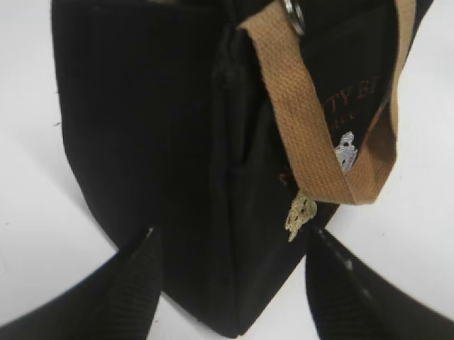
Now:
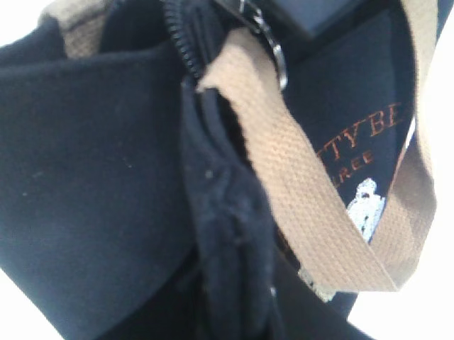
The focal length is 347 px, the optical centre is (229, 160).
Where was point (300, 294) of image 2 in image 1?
on the gripper
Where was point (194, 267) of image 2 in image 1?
on the gripper
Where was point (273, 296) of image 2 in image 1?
on the gripper
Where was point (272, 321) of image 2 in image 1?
on the gripper
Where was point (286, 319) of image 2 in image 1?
on the gripper
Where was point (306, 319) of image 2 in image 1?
on the gripper
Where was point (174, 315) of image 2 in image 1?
on the gripper
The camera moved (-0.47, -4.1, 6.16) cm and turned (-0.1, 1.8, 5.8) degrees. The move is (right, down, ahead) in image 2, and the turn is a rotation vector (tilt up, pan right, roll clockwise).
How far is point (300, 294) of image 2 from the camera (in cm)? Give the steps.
Same point in image 1: it moves with the camera, so can't triangulate
Depth by eye ≈ 7.9 cm
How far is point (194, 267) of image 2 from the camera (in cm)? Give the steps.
Same point in image 1: it moves with the camera, so can't triangulate
Depth by eye ≈ 8.9 cm
